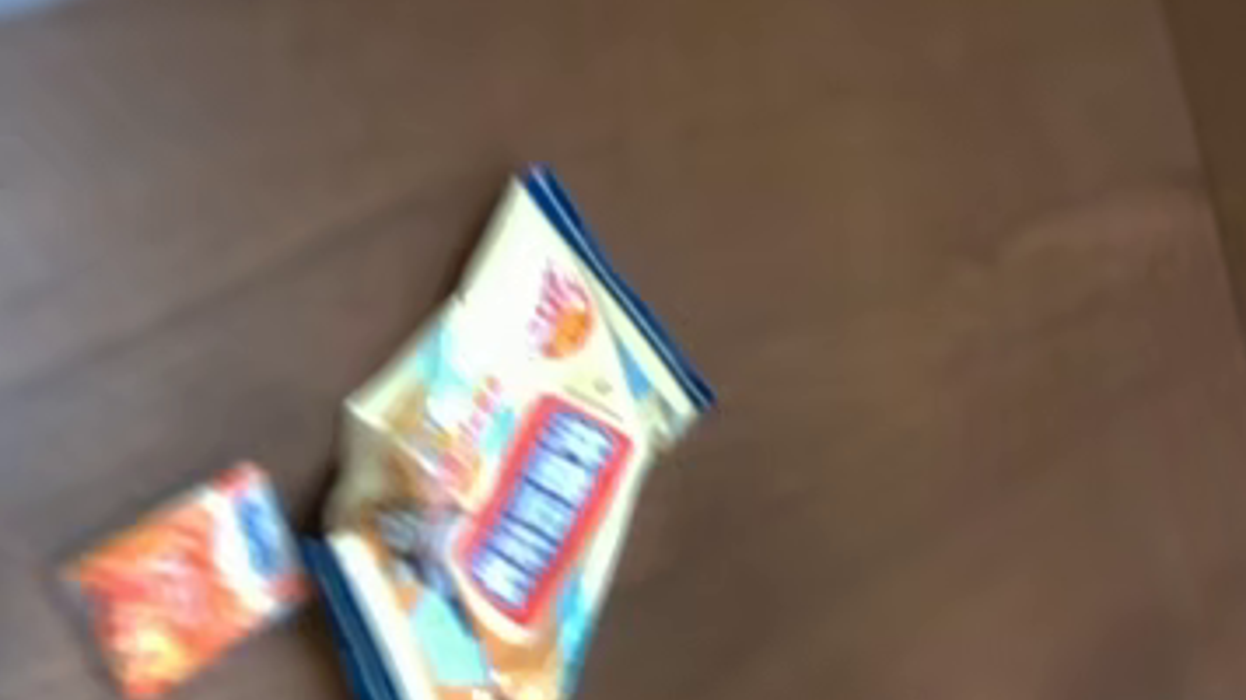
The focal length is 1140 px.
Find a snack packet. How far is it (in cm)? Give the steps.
Location: (509, 428)
Endpoints: (345, 438), (614, 566)
Apparent size = √((614 - 345)² + (566 - 438)²) = 298 px
Real size ≈ 11.3 cm
Depth = focal length × real size / apparent size = 1140 × 11.3 / 298 = 43.2 cm
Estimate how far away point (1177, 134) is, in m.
0.773
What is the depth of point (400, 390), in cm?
44.0
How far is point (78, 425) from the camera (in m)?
0.387
